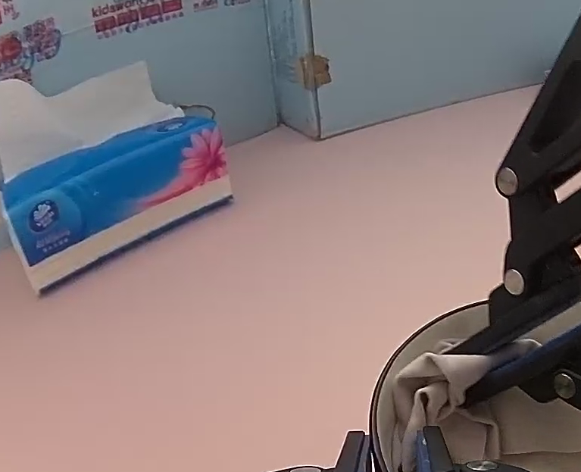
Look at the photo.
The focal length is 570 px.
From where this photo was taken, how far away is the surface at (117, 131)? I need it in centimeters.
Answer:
It's 38.9 centimeters away.
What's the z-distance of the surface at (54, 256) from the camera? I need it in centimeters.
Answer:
33.2 centimeters.
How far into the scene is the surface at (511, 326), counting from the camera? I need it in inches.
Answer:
It's about 5.7 inches away.
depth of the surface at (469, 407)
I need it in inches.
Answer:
Estimated at 6.7 inches.
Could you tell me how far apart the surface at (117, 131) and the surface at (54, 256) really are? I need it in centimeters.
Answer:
~10.5 centimeters
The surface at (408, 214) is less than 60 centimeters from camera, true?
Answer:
Yes
